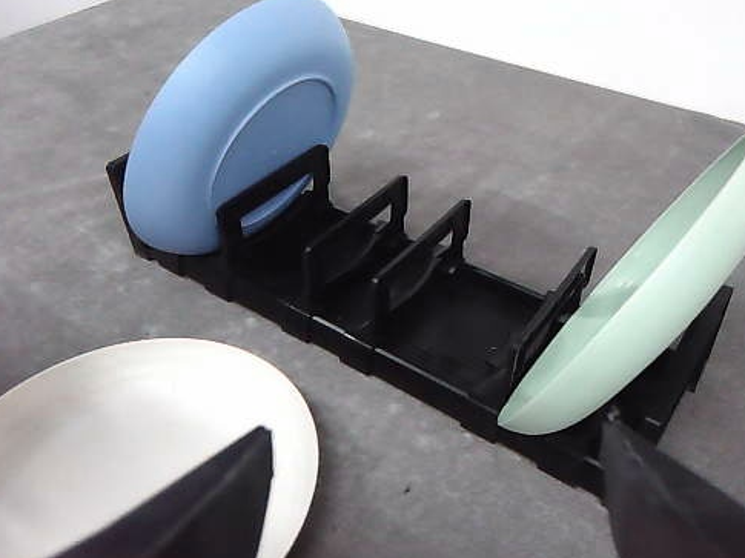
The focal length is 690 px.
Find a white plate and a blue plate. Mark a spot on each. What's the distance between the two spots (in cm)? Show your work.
White plate: pixel (83, 440), depth ≈ 40.2 cm
Blue plate: pixel (261, 89), depth ≈ 40.2 cm
Difference across the image ≈ 22.7 cm
Depth difference = 40.2 - 40.2 = 0.0 cm
Straight-line distance = √(difference across the image² + depth difference²) = √(22.7² + 0.0²) = 22.7 cm
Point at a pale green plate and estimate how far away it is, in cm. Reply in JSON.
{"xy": [655, 291], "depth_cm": 26.7}
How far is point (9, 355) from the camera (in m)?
0.45
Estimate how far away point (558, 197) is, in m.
0.60
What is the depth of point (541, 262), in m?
0.53
